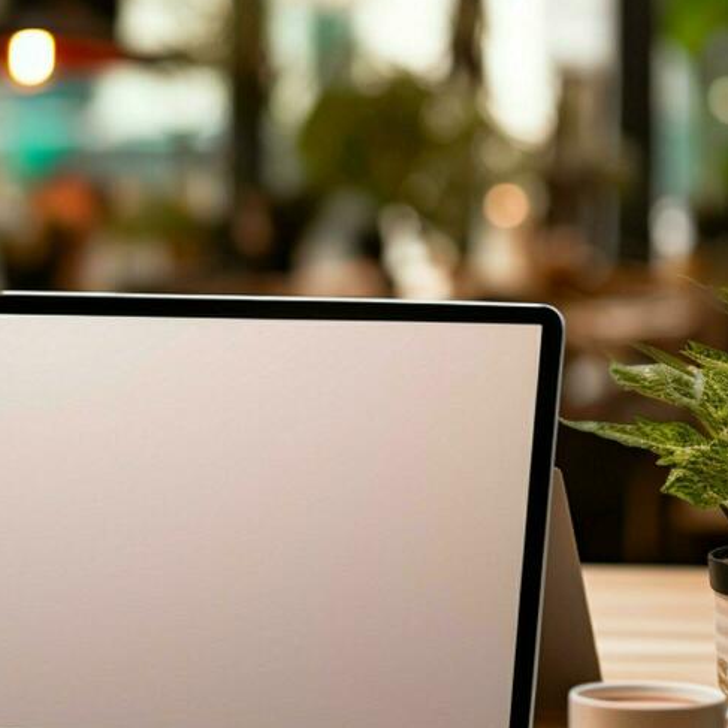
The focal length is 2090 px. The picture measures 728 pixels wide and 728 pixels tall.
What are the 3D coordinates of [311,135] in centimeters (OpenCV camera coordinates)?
(-15, -67, 615)

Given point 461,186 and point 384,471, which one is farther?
point 461,186

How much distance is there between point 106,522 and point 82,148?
14.9ft

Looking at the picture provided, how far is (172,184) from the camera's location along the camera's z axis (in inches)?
237

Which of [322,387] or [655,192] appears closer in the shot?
[322,387]

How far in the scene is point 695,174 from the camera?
8385 mm

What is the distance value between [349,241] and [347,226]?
307 millimetres

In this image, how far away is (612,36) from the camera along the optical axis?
8.36m

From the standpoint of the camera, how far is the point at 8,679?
123 centimetres

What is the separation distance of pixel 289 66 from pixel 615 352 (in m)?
1.66

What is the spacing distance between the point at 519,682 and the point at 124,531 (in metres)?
0.26

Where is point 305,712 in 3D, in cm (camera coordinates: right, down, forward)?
(-3, 20, 118)

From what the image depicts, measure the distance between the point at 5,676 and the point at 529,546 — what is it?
319mm

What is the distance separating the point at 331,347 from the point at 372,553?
0.13 m

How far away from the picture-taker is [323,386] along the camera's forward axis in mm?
1259

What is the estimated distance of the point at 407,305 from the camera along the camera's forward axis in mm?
1262

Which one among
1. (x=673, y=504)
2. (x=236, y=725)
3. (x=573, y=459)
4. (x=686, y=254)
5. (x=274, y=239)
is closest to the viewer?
(x=236, y=725)

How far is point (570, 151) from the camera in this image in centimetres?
721

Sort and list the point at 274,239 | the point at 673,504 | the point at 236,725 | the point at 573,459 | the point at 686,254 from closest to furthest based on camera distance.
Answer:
the point at 236,725 < the point at 573,459 < the point at 673,504 < the point at 274,239 < the point at 686,254

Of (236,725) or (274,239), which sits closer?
(236,725)

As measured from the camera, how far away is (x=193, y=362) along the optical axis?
1.29m

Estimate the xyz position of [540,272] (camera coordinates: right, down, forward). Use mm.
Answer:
(558, -289, 6645)

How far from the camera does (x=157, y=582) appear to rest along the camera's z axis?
1.24 m
